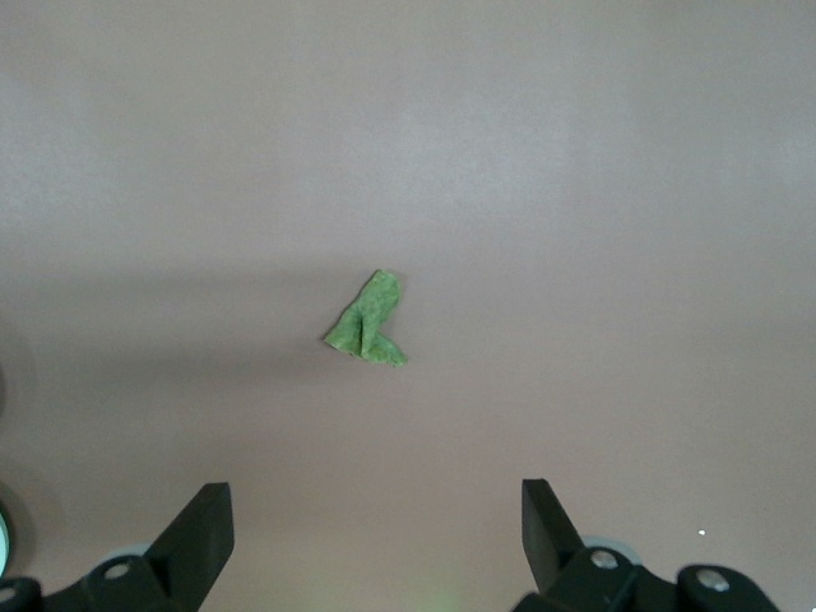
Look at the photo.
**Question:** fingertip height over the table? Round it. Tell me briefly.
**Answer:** I'd estimate 43cm.

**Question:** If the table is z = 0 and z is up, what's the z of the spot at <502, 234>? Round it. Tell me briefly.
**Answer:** It's 0cm up.

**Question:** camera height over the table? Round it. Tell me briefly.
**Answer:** The camera is at 58cm.

